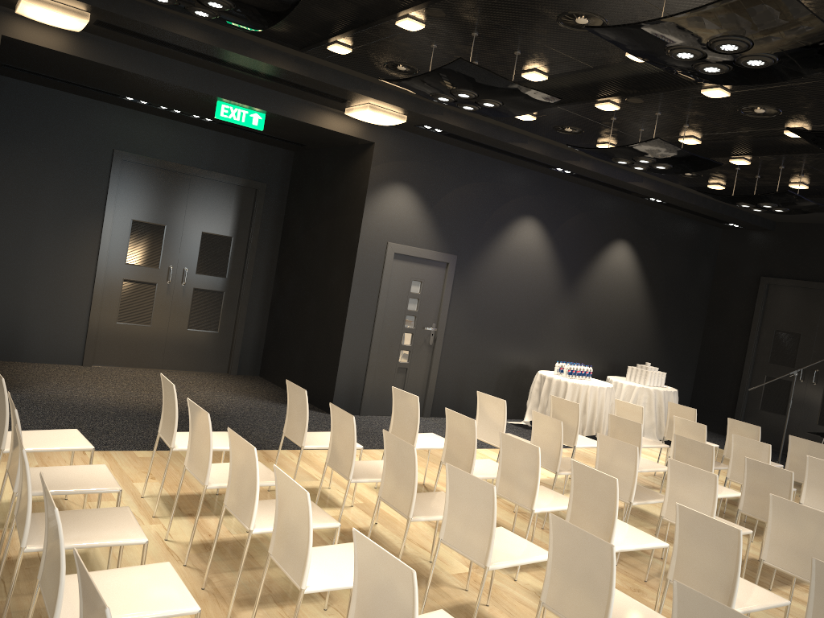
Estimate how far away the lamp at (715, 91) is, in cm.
571.0
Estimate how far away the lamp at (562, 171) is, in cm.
955.9
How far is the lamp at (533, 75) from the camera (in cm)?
606.5
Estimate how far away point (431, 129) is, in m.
8.277
